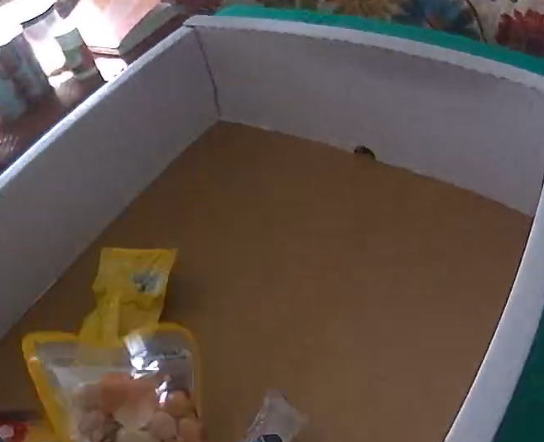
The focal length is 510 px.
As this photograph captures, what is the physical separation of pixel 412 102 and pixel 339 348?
18.7cm

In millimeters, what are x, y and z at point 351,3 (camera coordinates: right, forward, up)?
(164, 868, 392)

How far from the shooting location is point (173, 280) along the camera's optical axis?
0.34 m

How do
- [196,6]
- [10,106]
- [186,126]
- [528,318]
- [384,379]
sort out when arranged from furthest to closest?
[196,6] > [10,106] > [186,126] > [384,379] > [528,318]

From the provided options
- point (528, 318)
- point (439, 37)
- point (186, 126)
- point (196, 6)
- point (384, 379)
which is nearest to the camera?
point (528, 318)

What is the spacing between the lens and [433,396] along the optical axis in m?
0.26

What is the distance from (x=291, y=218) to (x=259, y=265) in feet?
0.15

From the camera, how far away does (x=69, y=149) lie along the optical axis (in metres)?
0.36

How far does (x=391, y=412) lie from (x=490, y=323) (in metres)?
0.09

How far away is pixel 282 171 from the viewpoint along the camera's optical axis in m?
0.40

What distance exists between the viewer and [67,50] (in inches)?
29.53

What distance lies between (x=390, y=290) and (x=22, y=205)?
26.2 cm

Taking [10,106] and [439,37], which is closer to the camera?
[439,37]

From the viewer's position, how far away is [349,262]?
0.33 metres

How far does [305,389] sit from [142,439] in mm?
103

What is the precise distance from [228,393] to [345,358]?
71 mm

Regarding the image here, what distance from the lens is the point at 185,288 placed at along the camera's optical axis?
1.099 feet

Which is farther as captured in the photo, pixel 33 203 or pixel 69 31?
pixel 69 31

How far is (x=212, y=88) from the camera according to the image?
47.4 centimetres

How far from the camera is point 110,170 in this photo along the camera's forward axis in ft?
1.31

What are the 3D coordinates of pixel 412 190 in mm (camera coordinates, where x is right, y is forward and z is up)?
(105, 370, 25)

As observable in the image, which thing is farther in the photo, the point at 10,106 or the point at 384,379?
the point at 10,106

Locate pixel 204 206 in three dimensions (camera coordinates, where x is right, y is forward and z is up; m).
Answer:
(-0.052, 0.390, 0.011)
